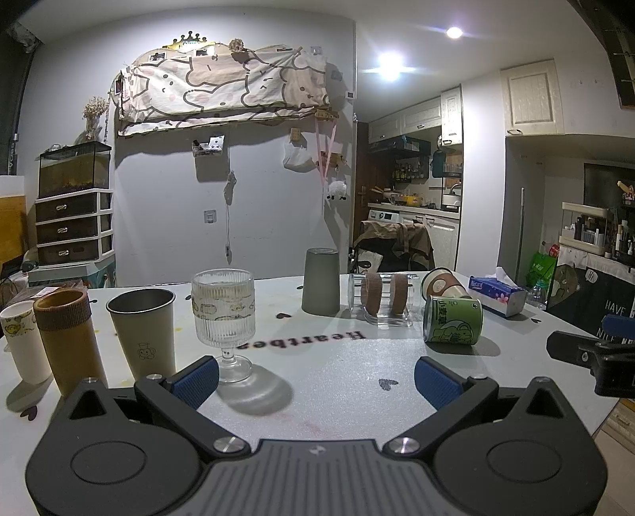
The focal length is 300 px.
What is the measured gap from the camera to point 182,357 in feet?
1.172

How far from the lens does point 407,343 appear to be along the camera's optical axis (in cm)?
42.6

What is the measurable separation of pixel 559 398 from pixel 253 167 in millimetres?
1316

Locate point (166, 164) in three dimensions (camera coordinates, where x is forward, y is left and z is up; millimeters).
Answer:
(1129, 653, 422)

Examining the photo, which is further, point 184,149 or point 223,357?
point 184,149

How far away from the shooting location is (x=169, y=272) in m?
1.221

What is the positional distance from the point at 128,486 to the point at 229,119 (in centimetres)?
131.7

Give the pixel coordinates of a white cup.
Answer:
(22,339)

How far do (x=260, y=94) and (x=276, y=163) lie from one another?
0.330m

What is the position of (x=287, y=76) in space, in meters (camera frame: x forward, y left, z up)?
(1.174, 0.133, 0.838)

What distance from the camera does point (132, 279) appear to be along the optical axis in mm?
1164

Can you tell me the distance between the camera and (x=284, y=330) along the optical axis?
46.3 cm

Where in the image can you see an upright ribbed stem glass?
[224,317]

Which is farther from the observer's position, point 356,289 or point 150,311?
point 356,289

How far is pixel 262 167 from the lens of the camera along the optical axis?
1260mm

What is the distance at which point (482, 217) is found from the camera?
1835 mm

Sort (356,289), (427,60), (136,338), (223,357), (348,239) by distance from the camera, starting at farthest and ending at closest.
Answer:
(427,60), (348,239), (356,289), (223,357), (136,338)

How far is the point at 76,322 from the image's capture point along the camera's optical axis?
0.222 metres

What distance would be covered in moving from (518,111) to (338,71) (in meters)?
1.136

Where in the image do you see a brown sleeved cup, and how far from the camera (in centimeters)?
(67,337), 21.3 centimeters

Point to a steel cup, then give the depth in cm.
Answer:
(145,331), 26.0 cm
